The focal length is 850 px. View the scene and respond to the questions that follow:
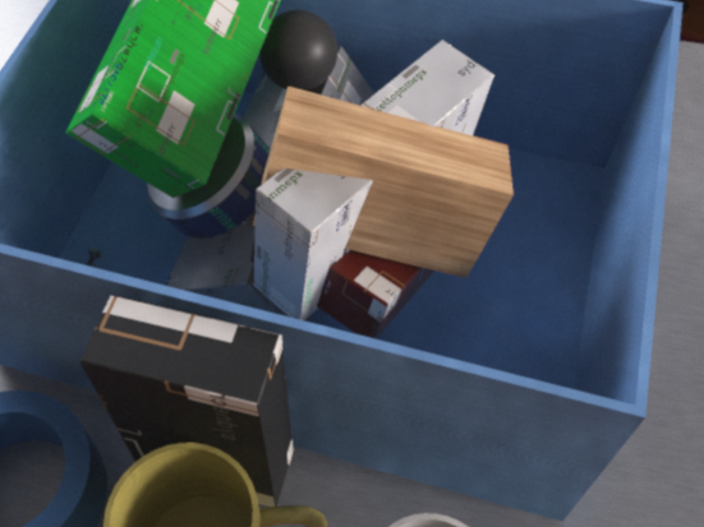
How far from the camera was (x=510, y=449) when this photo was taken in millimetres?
475

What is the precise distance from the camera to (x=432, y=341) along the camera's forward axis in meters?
0.609

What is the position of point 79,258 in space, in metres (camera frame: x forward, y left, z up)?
(0.641, 0.207, 0.004)

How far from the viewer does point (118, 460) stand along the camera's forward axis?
560mm

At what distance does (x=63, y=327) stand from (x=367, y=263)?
0.186 m

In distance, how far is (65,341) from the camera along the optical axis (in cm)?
52.3

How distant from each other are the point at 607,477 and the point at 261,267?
0.267 metres

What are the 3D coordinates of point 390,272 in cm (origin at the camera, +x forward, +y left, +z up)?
(49.4, -2.2, -0.5)

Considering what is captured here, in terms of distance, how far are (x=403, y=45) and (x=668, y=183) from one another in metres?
0.245

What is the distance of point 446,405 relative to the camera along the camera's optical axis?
0.450 m

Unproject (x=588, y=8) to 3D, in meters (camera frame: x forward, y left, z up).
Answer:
(0.576, -0.159, 0.172)

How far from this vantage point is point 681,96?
748 mm

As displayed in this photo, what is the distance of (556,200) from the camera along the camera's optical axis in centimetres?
68.0

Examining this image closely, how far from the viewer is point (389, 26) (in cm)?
63.4

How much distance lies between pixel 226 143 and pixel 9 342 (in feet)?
0.635

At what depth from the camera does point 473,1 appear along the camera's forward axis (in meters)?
0.596
